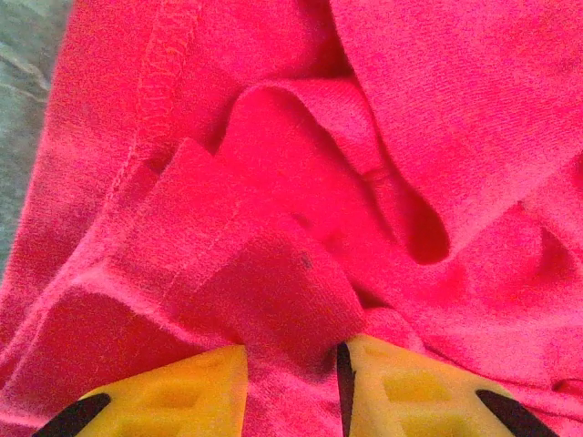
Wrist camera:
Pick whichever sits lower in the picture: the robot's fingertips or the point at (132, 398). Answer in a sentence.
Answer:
The point at (132, 398) is lower in the picture.
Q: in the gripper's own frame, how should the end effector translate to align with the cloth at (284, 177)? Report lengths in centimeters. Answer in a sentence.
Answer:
You point straight at the cloth at (284, 177) after moving 0.2 cm left and 4.4 cm up.
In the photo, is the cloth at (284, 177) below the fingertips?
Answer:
No.
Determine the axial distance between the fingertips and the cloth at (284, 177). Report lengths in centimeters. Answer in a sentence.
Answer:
The remaining forward travel before the fingers are even with the cloth at (284, 177) is 1.1 cm.
